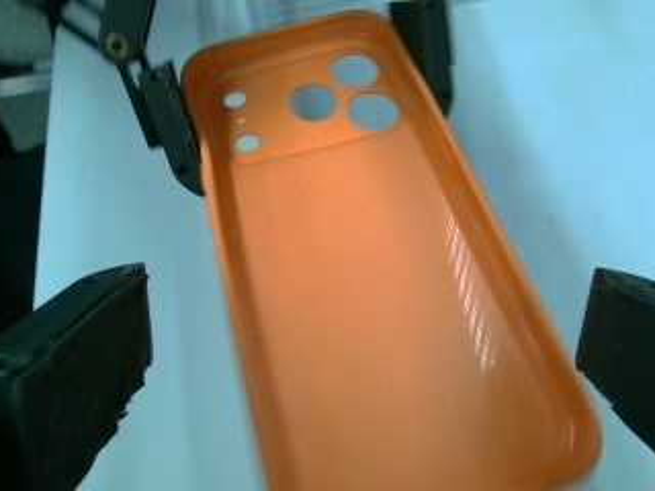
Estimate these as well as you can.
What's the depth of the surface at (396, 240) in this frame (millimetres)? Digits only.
133

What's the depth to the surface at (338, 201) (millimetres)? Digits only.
138

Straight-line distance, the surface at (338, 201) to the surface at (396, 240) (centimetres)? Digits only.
2.1

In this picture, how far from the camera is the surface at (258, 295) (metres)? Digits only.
0.127

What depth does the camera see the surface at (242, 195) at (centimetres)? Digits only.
13.9

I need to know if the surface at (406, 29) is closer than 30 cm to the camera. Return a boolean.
True

